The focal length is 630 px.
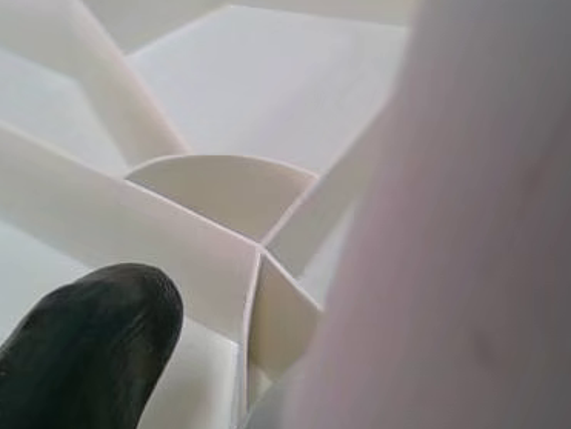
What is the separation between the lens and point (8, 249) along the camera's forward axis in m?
0.149

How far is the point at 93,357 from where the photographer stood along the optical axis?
7.1 centimetres

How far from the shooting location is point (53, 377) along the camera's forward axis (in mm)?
66

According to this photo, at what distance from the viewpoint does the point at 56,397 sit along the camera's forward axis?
2.55 inches

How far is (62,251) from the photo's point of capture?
0.484ft

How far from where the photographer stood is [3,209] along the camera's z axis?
14.9 cm

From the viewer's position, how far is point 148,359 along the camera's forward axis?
8.4 cm

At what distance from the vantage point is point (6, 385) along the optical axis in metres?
0.063

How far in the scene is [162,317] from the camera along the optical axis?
0.090 metres
